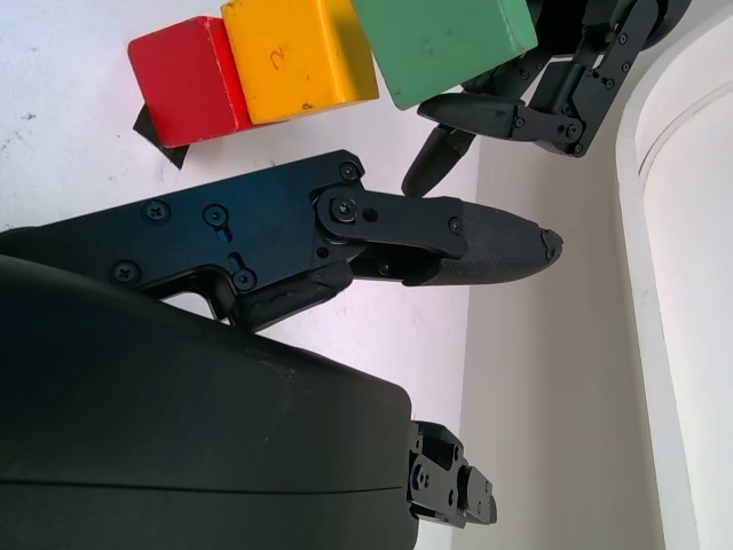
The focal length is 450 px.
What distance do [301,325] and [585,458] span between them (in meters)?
0.446

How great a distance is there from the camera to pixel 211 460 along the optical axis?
0.061 metres

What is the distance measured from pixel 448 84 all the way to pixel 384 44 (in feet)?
0.094

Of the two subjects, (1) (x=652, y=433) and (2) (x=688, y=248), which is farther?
(2) (x=688, y=248)

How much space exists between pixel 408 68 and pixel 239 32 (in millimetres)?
72

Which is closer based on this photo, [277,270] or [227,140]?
[277,270]

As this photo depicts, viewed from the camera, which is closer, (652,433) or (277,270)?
(277,270)

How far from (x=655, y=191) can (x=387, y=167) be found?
0.458 m

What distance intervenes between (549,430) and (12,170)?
61.3 cm

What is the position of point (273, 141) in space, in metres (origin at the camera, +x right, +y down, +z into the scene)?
(-0.068, -0.090, 0.299)

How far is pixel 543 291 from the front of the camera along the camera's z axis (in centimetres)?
68.1

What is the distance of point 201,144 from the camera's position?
24.2 cm

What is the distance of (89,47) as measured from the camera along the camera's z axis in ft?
0.618

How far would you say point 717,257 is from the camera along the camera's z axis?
1.977ft

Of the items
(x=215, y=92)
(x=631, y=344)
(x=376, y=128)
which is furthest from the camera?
(x=631, y=344)

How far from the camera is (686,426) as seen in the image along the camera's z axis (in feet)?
1.773

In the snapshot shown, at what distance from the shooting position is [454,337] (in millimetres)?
641

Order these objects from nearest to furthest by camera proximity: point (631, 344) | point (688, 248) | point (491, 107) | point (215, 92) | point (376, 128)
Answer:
1. point (215, 92)
2. point (491, 107)
3. point (376, 128)
4. point (631, 344)
5. point (688, 248)

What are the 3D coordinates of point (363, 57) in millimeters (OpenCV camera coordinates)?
(-5, -95, 196)

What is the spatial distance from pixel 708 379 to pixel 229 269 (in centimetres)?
65.5

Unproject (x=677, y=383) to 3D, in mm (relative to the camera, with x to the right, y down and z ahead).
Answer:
(381, 135, 563)

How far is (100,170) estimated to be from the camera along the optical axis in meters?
0.190

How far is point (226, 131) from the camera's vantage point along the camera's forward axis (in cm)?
20.0
